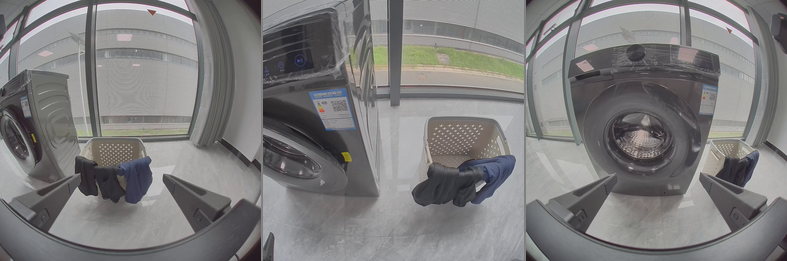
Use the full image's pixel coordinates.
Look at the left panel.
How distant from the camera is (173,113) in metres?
1.214

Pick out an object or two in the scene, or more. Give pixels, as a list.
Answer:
- grey curtain (214,84)

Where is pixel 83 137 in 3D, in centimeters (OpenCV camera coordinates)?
(-68.6, 10.2, 117.5)

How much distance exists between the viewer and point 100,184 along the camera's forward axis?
405mm

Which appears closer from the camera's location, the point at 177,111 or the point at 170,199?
the point at 170,199

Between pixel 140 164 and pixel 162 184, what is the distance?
1.428ft

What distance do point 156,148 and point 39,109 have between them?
1.177 m

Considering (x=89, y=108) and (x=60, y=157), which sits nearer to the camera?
(x=60, y=157)

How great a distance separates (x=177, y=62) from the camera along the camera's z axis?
0.915m

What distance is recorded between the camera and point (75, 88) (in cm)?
88.1

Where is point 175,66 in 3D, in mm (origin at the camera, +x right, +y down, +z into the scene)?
(607, -825, 938)

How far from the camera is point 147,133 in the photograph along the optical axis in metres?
1.297

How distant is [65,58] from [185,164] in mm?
1827

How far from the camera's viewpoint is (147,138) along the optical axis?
1250mm

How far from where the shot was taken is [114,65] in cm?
86.8

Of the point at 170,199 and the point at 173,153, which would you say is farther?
the point at 173,153

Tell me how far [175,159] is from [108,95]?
3.507 ft

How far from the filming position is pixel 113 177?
1.303ft
